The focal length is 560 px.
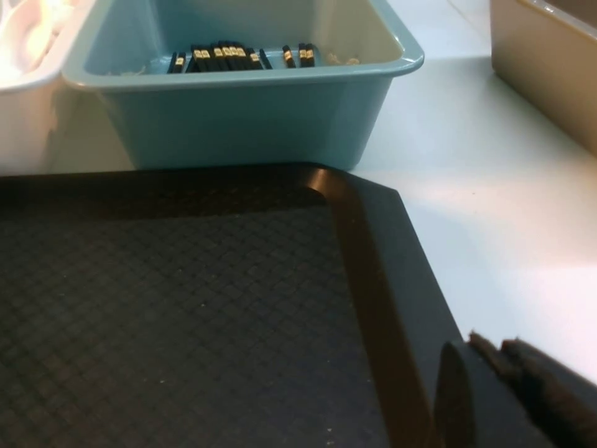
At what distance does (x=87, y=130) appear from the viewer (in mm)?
484

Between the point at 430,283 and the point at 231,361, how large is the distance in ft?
0.368

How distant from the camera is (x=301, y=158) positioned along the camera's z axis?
0.429m

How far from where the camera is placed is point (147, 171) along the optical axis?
1.368ft

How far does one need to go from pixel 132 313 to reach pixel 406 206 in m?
0.206

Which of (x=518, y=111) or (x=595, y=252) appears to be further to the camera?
(x=518, y=111)

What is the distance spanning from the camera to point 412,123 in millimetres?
508

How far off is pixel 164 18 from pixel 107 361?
16.65 inches

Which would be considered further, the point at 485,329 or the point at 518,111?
the point at 518,111

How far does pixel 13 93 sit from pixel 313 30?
351 millimetres

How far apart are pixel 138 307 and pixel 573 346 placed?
24.2 cm

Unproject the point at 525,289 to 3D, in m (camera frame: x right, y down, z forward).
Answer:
(0.136, 0.039, 0.344)

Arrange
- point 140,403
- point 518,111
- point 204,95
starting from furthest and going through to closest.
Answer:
point 518,111, point 204,95, point 140,403

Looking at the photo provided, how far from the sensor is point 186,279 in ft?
1.121

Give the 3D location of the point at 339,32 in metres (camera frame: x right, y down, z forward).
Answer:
(0.040, -0.189, 0.562)

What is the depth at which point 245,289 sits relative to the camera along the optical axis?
33.6cm

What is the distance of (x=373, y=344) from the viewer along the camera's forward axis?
29.7 cm

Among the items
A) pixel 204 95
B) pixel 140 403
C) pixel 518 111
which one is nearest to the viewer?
pixel 140 403

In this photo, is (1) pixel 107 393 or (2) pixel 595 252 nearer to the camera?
(1) pixel 107 393

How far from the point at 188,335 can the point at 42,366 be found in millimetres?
75

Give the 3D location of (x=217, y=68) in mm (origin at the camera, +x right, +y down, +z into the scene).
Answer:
(-80, -154, 560)

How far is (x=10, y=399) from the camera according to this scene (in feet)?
0.888

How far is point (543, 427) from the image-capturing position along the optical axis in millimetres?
87
